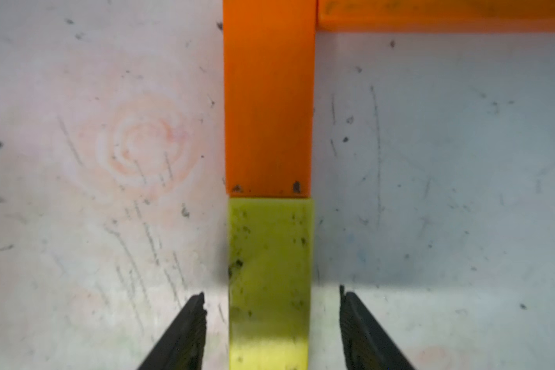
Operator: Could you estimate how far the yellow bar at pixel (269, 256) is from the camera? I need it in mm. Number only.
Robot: 91
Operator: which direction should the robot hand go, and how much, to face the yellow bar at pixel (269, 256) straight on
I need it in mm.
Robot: right 1, then up 18
